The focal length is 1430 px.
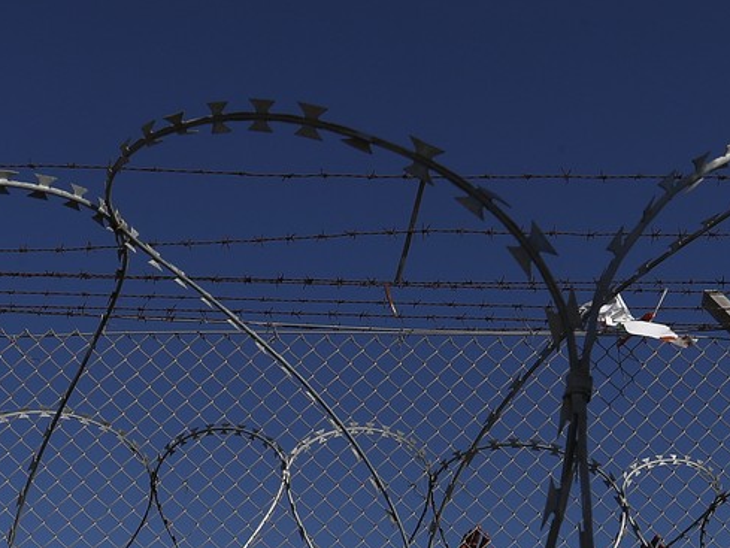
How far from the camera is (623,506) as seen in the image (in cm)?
392

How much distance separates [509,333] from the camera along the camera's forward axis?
4.28 m

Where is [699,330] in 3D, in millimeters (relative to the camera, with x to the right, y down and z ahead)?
(1022, 173, 4367)

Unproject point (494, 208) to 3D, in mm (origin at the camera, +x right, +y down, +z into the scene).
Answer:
(223, -113, 2458)

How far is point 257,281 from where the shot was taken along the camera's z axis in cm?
427

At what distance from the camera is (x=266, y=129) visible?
2.66 meters

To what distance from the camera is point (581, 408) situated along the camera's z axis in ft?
8.41

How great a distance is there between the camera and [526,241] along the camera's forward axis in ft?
8.15

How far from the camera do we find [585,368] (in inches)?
101

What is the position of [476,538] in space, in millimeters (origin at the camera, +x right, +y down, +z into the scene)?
(313, 739, 3983)

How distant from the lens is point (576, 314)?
257 centimetres

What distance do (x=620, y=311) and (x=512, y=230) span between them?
1.54 m

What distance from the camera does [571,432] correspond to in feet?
8.46
